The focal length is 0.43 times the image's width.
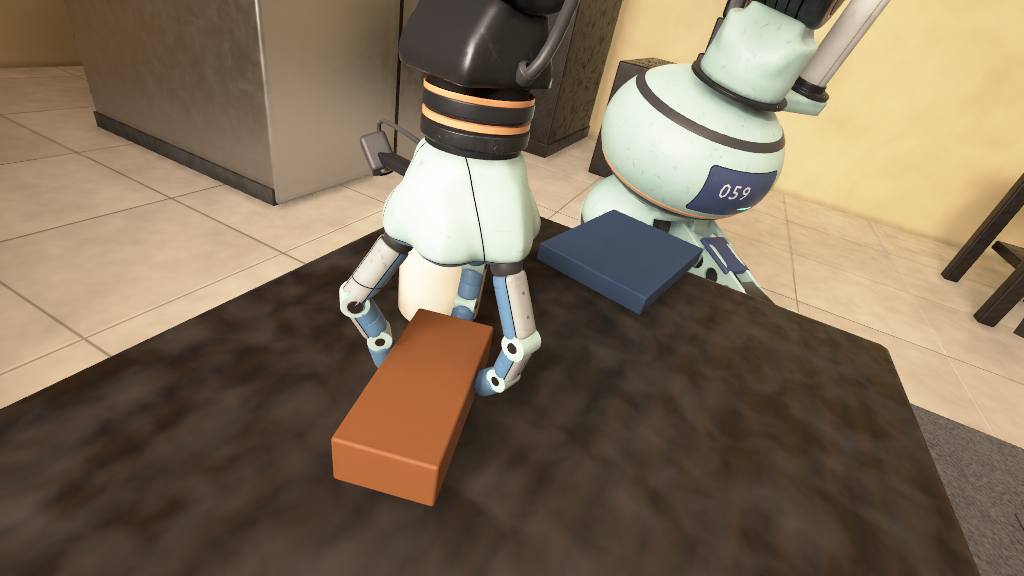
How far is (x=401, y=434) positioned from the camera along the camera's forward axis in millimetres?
249

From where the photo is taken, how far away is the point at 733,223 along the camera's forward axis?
2.314 m

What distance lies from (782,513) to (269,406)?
40.9 centimetres

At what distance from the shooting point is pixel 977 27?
7.480ft

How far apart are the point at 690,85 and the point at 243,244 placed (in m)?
1.264

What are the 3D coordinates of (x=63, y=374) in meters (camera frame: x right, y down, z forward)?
(-0.865, 0.167, 0.879)

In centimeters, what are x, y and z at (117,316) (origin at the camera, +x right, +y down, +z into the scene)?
(-88.9, 6.4, 102.7)

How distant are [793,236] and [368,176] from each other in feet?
6.858

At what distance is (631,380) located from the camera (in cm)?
45.6

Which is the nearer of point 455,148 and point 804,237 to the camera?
point 455,148

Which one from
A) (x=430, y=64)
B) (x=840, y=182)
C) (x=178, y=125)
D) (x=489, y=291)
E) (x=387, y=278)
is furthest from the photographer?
(x=840, y=182)

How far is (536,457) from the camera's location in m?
0.359

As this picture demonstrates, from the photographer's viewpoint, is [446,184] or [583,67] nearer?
[446,184]

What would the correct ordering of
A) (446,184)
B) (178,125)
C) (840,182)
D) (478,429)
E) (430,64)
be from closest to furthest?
(430,64) < (446,184) < (478,429) < (178,125) < (840,182)

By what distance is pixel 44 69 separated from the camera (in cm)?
231.3

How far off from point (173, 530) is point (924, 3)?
11.404ft

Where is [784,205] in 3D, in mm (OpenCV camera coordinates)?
(1646, -498, 2753)

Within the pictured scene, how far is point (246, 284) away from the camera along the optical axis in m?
1.204

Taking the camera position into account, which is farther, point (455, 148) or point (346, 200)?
point (346, 200)

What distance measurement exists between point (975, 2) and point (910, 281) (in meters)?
1.456

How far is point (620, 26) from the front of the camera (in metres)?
2.965

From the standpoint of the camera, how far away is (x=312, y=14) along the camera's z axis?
55.84 inches

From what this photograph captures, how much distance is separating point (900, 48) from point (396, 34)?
8.614 feet
